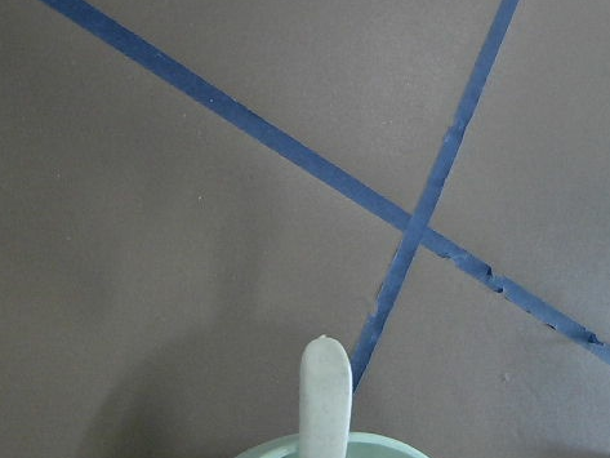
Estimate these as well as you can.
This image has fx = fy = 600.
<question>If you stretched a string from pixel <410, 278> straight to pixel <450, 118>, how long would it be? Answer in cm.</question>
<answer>8.5 centimeters</answer>
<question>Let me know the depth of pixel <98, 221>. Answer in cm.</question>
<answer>23.4 centimeters</answer>
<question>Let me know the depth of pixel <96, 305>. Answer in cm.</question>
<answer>23.2 centimeters</answer>
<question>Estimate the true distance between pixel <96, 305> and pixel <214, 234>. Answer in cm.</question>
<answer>5.3 centimeters</answer>
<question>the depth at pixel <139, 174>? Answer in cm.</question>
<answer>24.1 centimeters</answer>
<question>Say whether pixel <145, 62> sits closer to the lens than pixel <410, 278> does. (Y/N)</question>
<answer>Y</answer>
